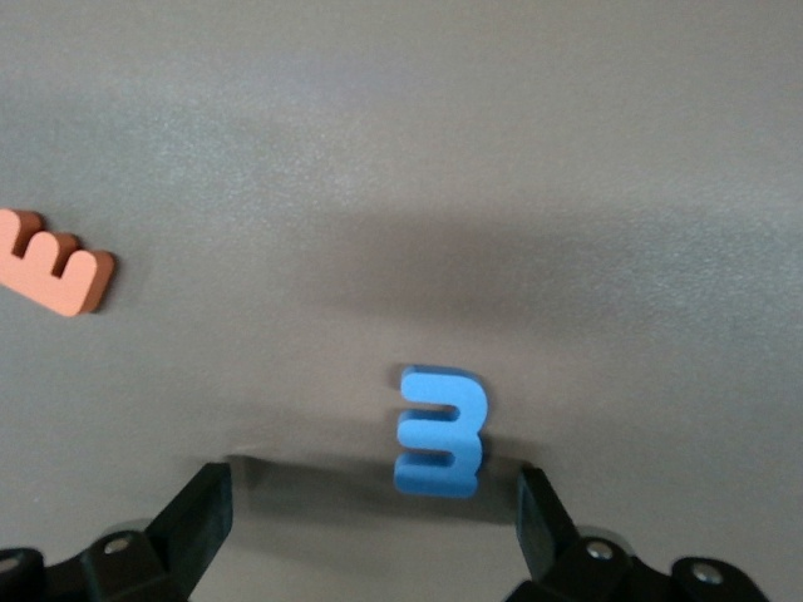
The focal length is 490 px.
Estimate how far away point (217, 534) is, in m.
0.141
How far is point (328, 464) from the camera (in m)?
0.147
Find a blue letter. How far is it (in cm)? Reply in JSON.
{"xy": [439, 430], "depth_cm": 13.7}
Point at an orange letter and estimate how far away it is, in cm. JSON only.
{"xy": [57, 264], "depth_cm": 13.3}
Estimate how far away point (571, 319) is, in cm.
13.6
